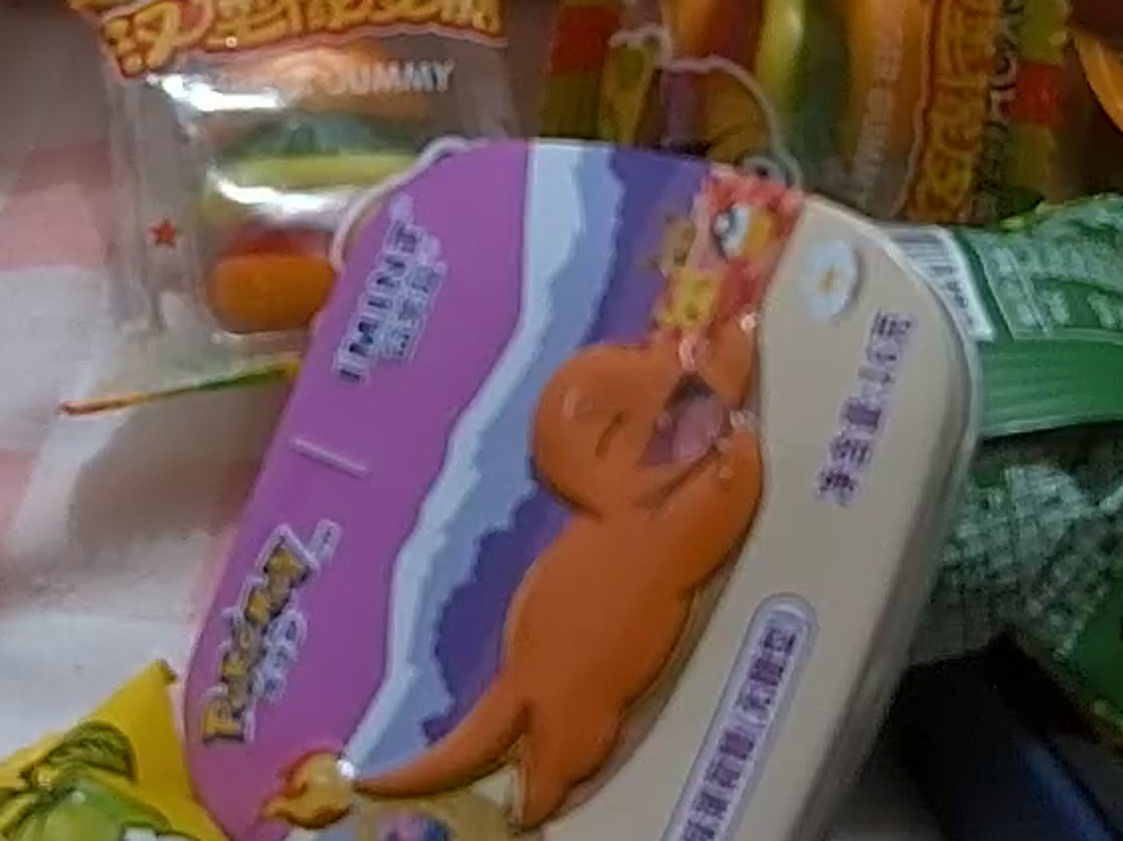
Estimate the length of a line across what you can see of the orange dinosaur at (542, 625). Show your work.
True span ≈ 3.7 cm
Endpoints: (430, 796), (744, 321)
Span in the image = √((744 - 430)² + (796 - 321)²) = 569 px
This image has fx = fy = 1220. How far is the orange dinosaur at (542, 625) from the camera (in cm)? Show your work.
Distance = focal length × true span / span in the image = 1220 × 3.7 / 569 = 7.9 cm
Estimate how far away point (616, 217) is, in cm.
8.4
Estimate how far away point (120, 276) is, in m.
0.117
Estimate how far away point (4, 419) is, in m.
0.108
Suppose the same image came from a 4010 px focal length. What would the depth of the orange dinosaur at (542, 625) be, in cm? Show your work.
Distance = focal length × true span / span in the image = 4010 × 3.7 / 569 = 26.1 cm
